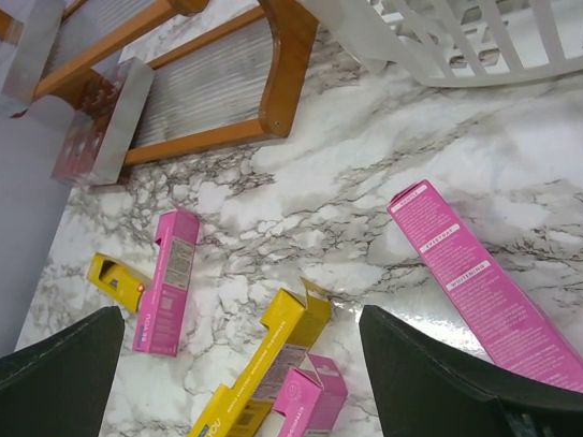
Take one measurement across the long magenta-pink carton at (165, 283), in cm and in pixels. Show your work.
True size: about 16.0 cm
Edge pixels: (154, 352), (179, 208)
Size in pixels = sqrt((179 - 154)^2 + (352 - 208)^2) = 146 px
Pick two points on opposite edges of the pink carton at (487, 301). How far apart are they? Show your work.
True size: about 3.2 cm
Edge pixels: (465, 320), (512, 281)
Size in pixels = sqrt((512 - 465)^2 + (320 - 281)^2) = 61 px
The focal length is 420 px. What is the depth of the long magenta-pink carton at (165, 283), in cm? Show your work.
Depth = focal length * true size / size in pixels = 420 * 16.0 / 146 = 46.0 cm
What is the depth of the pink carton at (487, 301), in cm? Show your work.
Depth = focal length * true size / size in pixels = 420 * 3.2 / 61 = 22.0 cm
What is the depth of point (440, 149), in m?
0.32
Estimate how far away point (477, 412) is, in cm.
7.1
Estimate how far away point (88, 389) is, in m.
0.12
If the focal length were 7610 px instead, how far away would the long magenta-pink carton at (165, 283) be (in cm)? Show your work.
Depth = focal length * true size / size in pixels = 7610 * 16.0 / 146 = 834.0 cm
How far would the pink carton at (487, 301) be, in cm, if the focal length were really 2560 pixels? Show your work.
Depth = focal length * true size / size in pixels = 2560 * 3.2 / 61 = 134.3 cm
